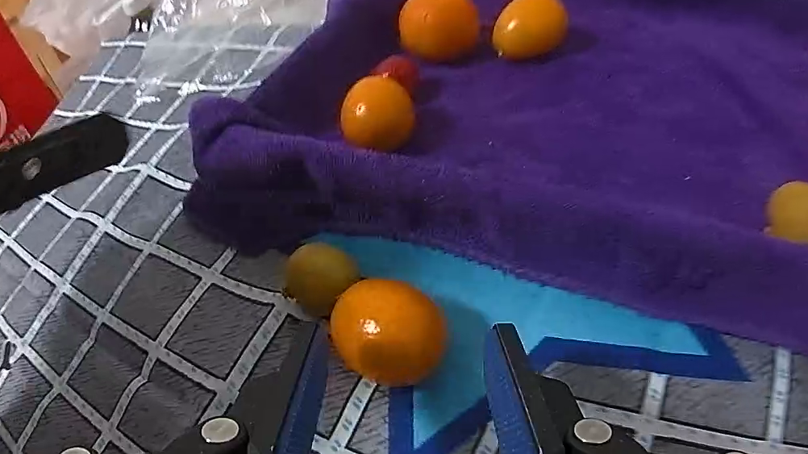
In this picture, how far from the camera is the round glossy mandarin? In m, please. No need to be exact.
about 0.13 m
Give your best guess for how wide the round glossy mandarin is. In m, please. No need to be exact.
about 0.04 m
